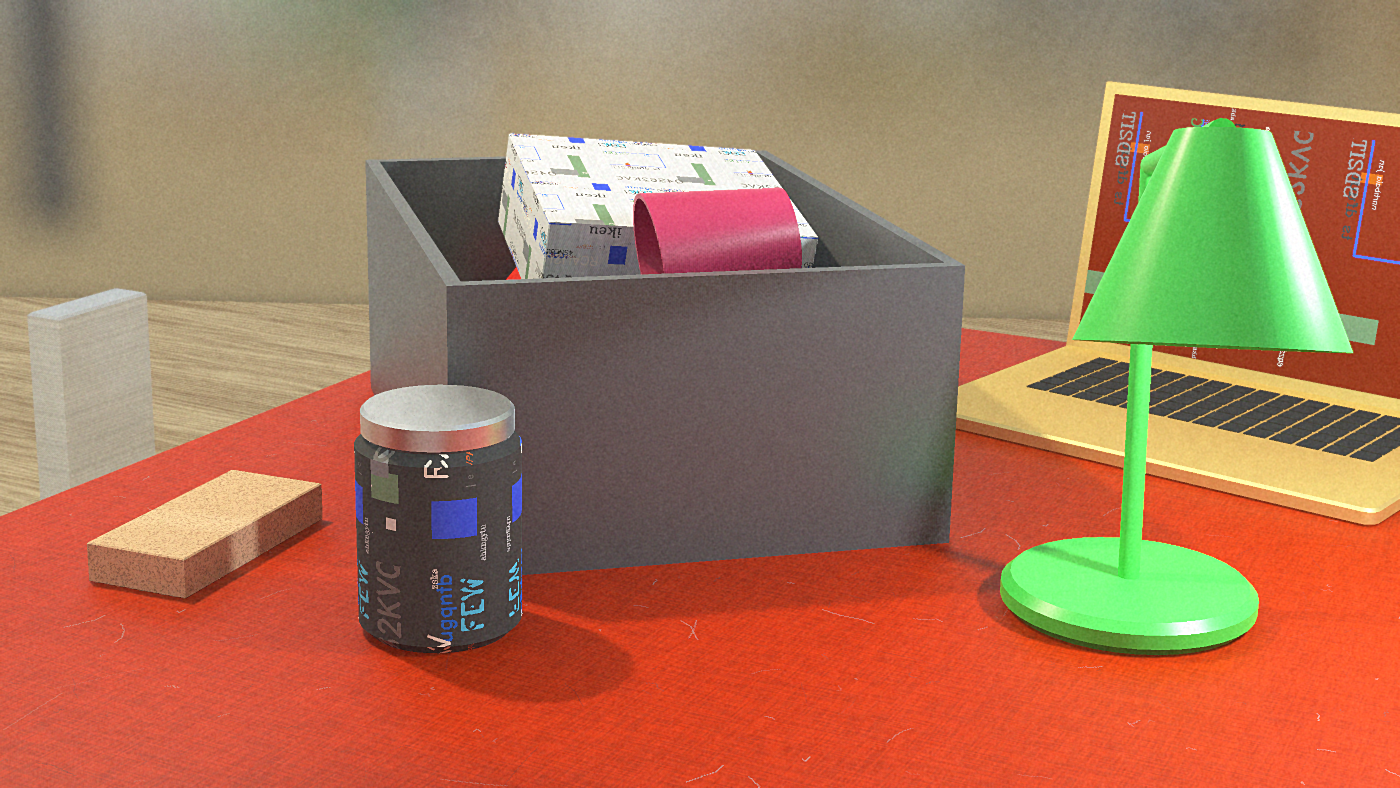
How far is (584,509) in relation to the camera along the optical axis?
46.38 inches

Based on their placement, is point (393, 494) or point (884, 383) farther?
point (884, 383)

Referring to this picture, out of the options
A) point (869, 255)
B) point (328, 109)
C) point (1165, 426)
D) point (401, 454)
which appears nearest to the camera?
point (401, 454)

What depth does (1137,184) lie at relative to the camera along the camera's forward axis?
1611mm

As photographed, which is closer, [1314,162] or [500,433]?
[500,433]

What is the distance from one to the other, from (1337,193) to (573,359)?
2.158 ft

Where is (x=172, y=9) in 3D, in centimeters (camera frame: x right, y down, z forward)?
(-122.2, -89.1, 481.4)

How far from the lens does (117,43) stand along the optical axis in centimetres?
483.7

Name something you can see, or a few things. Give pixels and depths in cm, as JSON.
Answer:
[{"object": "box", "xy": [204, 533], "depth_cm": 116.6}, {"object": "laptop", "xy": [1236, 398], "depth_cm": 151.4}]

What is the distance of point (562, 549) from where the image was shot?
46.51 inches

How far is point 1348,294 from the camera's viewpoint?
4.960 ft

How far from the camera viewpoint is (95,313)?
298.4 cm

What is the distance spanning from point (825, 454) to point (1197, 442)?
33.3cm

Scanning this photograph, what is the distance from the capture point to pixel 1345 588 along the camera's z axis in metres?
1.19

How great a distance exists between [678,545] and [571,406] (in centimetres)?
10.8

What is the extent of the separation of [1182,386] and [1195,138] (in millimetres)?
708

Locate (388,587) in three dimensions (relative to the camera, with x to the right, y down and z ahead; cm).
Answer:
(-15.9, 9.9, 106.0)

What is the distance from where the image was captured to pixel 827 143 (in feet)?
16.05
